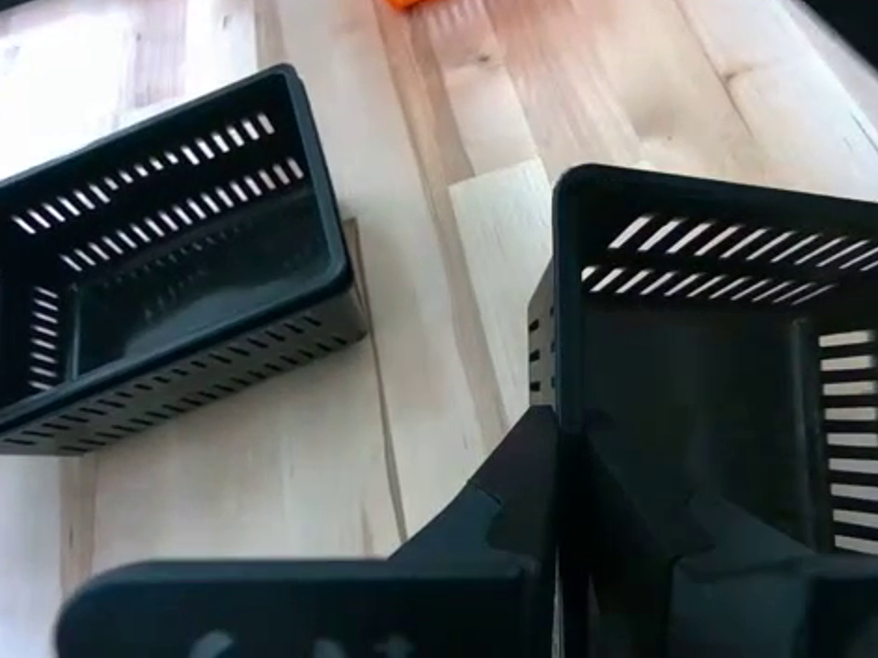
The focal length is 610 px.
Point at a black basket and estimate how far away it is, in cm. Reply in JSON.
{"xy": [137, 284], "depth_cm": 28.1}
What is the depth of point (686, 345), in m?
0.168
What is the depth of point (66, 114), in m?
0.359
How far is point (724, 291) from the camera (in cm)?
16.2
